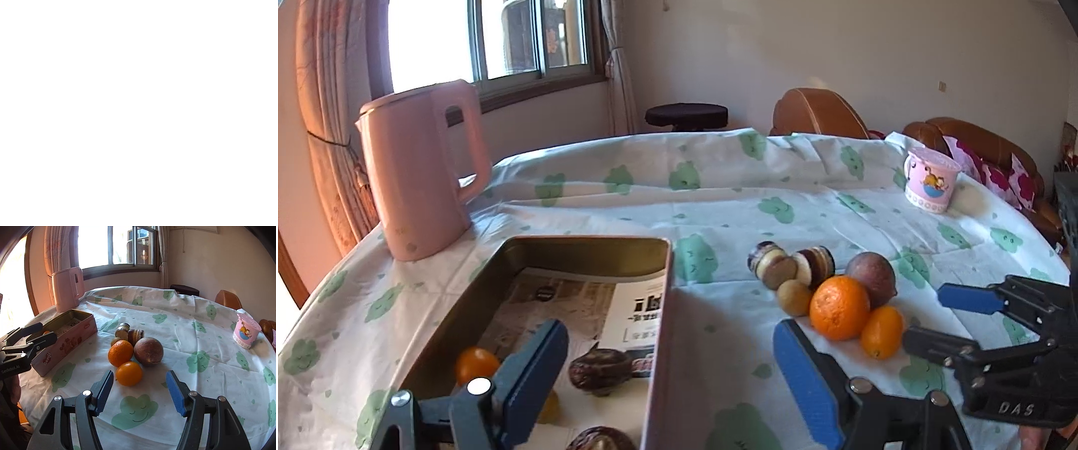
From the camera's point of view, is the table at (181,338) or the spot at pixel (99,271) farther away? the spot at pixel (99,271)
What's the depth of the spot at pixel (118,429) in this frame? 101 mm
Checking: how far is the table at (181,338) from the spot at pixel (99,271)? 1408 mm
Which has the larger depth value, the spot at pixel (100,398) or the spot at pixel (62,362)? the spot at pixel (62,362)
Which one's nearer, the spot at pixel (91,346) or the spot at pixel (71,371)? the spot at pixel (71,371)
How far away from the viewer does the spot at pixel (184,365) sit? 179 mm
